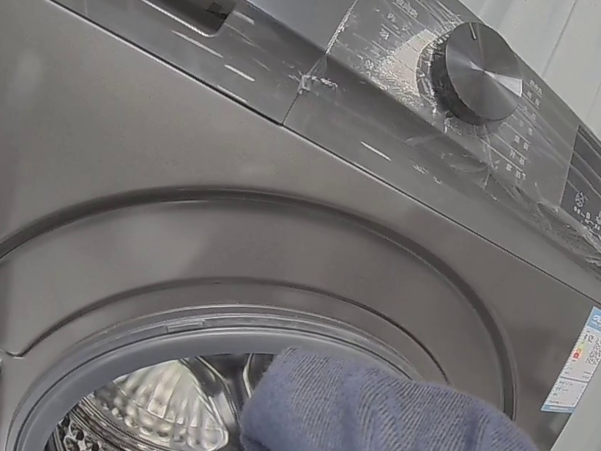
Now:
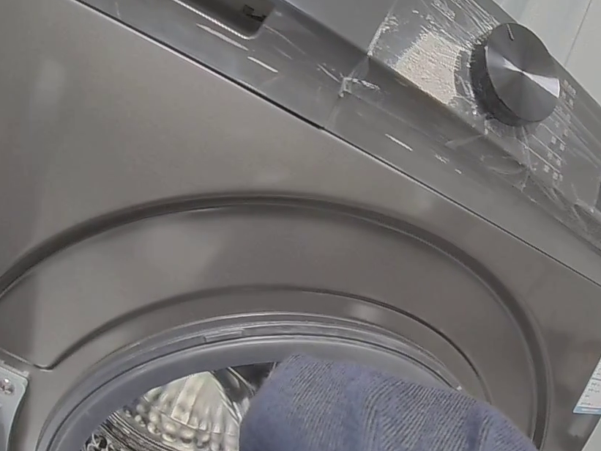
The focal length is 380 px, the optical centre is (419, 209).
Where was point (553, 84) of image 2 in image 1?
[516, 84]
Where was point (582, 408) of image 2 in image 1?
[550, 406]
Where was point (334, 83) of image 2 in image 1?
[293, 80]
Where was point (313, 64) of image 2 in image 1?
[273, 61]
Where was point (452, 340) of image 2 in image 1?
[414, 336]
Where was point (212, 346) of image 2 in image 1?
[178, 335]
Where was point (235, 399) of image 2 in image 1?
[210, 393]
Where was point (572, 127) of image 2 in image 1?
[537, 127]
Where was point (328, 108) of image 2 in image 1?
[286, 105]
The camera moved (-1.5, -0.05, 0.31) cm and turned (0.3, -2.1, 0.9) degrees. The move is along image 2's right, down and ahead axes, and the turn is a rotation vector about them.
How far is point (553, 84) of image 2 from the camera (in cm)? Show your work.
Match in image 1: (516, 84)
Lens distortion: too large to triangulate
Estimated depth ~ 21.5 cm
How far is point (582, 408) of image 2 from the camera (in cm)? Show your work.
Match in image 1: (550, 406)
Lens distortion: too large to triangulate
Estimated depth ~ 32.1 cm
